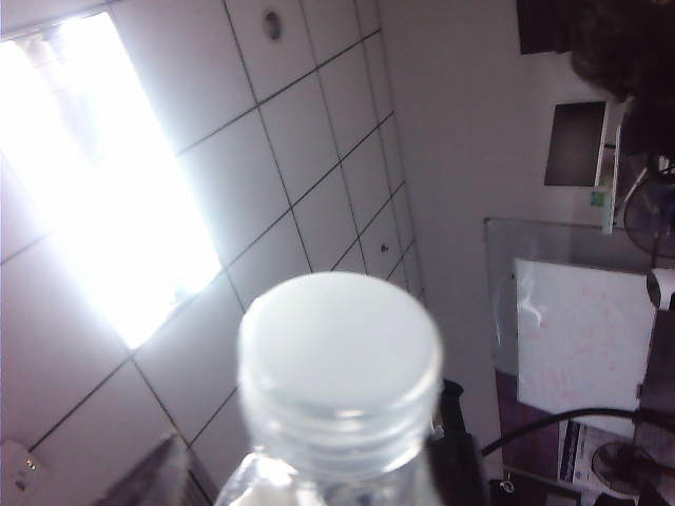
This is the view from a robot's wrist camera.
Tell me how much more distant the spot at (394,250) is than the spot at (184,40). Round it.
1.8 m
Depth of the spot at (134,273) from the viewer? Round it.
1.9 m
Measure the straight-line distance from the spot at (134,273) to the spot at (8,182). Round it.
0.5 m
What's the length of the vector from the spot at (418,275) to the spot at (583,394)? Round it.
1.5 m
